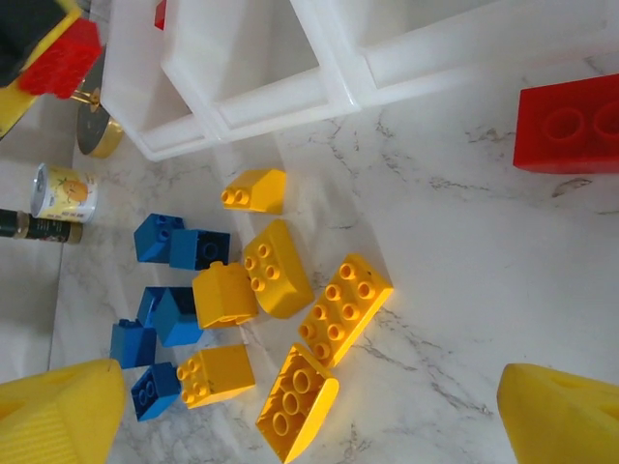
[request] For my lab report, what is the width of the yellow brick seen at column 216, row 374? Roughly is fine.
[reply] 5 cm.
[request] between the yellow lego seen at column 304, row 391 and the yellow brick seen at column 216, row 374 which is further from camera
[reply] The yellow brick.
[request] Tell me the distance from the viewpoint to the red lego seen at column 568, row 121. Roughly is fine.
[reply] 14 cm.
